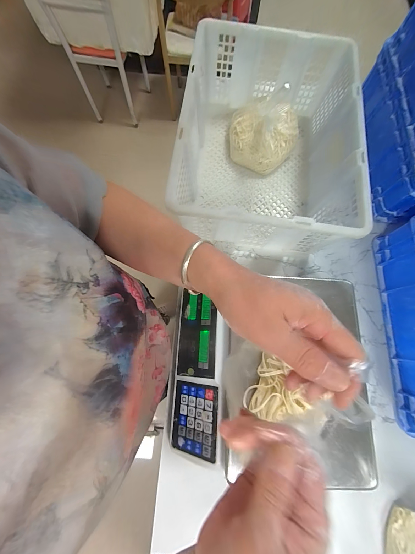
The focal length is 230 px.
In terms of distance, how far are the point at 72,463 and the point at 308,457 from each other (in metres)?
0.169

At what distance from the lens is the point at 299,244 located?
48.5 centimetres

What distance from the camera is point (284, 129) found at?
0.558m

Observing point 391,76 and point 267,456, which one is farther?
point 391,76

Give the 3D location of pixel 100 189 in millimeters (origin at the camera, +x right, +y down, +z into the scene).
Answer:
(-114, -93, 245)

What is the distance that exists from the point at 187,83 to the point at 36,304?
0.514 m

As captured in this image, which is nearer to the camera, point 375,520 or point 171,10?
point 375,520

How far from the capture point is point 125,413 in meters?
0.216

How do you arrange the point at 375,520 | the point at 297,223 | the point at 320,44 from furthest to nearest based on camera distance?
the point at 320,44 → the point at 375,520 → the point at 297,223

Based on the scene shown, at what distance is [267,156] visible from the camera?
21.84 inches

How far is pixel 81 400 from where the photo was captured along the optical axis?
0.563 ft

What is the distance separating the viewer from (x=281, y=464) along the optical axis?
148mm

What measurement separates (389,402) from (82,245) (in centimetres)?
61.5

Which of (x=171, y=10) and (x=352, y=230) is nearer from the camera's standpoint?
(x=352, y=230)

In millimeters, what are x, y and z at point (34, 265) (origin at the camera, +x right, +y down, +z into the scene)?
(-116, -8, 154)

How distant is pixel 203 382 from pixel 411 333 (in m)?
0.417

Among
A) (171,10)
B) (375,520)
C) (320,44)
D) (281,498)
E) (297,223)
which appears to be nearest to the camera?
(281,498)

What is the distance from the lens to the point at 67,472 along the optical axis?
16.7 centimetres

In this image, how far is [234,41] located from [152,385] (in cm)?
72.7

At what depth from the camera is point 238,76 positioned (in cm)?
59.7

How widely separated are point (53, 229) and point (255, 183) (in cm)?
52.4

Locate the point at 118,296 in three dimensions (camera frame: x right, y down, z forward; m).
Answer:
(-0.082, 0.018, 0.209)

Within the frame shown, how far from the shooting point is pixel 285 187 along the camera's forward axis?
0.587 meters
